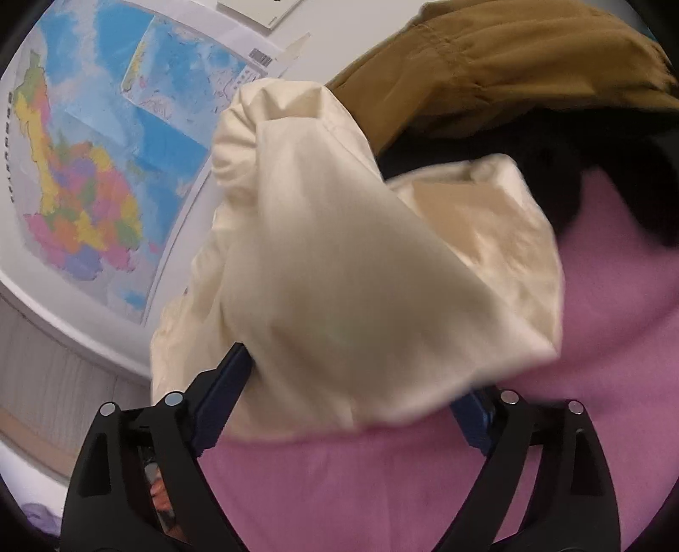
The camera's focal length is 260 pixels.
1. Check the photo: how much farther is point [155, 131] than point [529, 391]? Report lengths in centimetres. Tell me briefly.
Roughly 18.9 cm.
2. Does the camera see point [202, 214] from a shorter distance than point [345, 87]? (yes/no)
No
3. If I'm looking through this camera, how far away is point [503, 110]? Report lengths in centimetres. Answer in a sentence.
It's roughly 8.7 cm from the lens.
